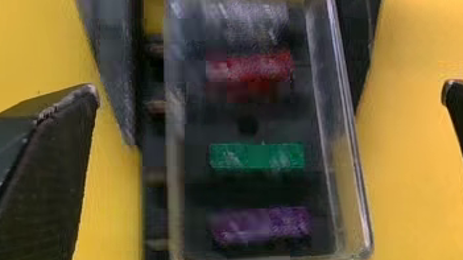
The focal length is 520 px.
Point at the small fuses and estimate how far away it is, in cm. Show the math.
Position in the image: (252, 153)
Edges: (209, 158), (304, 158)
Apparent span = 304 − 209 = 95 px
Real span ≈ 2.2 cm
Depth = focal length × real span / apparent span = 520 × 2.2 / 95 = 12.0 cm
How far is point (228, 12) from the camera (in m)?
0.138
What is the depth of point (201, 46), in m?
0.135
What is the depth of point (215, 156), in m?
0.120
